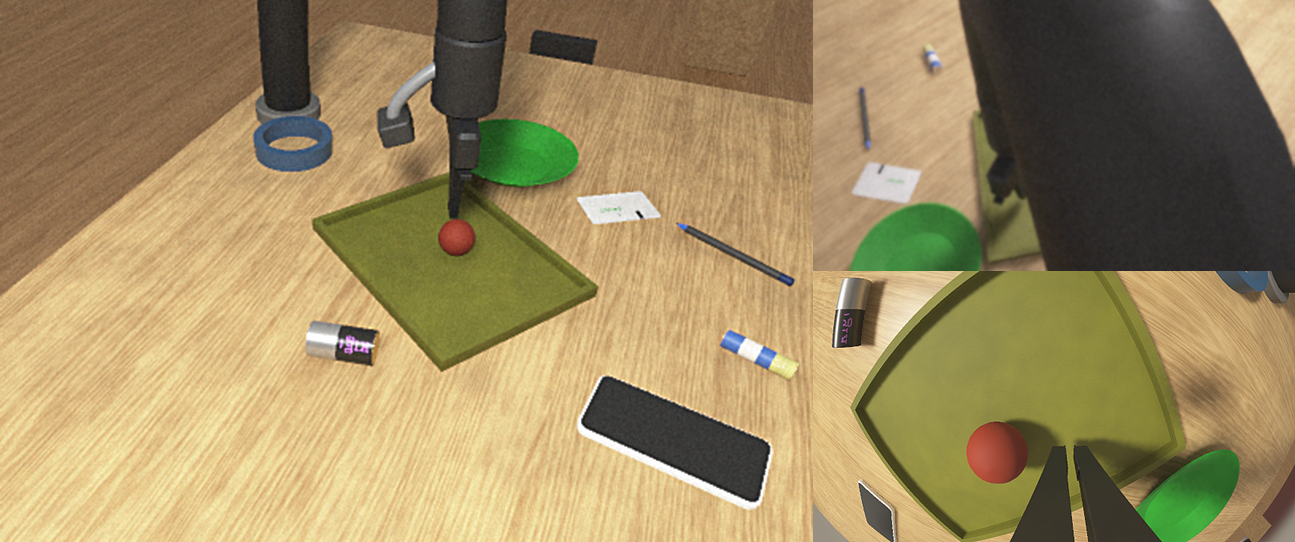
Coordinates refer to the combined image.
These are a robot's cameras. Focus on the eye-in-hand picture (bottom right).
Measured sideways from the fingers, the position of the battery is 0.179 m to the left.
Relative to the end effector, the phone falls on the left.
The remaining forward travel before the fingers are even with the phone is 0.006 m.
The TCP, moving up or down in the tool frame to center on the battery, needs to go 0.105 m up.
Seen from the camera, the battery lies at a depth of 0.090 m.
